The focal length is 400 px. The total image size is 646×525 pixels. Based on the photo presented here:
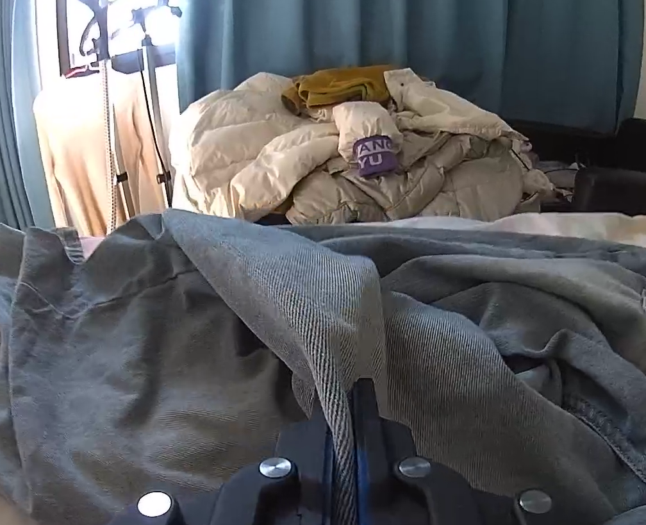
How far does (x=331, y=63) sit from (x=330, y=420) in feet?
4.21

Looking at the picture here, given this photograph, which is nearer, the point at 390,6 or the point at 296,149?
the point at 296,149

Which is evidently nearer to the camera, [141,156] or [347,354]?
[347,354]

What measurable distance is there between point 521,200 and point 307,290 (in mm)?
841

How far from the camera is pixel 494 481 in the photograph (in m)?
0.13

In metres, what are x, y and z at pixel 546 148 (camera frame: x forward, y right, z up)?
(1.233, 0.812, 0.433)

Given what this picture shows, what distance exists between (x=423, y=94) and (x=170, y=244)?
30.85 inches

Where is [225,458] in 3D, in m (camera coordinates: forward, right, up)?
(0.158, -0.045, -0.087)

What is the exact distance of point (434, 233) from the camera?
30.3cm

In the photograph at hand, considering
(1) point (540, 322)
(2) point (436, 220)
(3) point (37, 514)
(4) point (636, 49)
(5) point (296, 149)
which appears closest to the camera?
(3) point (37, 514)

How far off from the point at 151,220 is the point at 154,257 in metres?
0.04

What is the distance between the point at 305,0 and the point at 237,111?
50.4cm

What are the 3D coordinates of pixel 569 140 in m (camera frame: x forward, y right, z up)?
(1.221, 0.920, 0.479)

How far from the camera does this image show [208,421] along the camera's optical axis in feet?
0.56

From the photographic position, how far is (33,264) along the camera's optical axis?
0.26 metres

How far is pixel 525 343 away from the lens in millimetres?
191

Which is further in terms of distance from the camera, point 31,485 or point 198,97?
point 198,97

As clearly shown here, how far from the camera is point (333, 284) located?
151mm

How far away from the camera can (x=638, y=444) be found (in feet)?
0.41

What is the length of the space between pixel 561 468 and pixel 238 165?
843 millimetres

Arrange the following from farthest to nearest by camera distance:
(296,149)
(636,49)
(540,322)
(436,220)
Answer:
(636,49) → (296,149) → (436,220) → (540,322)

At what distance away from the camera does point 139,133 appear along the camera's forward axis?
1.16 meters

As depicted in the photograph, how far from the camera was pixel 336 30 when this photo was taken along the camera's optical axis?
111.8cm
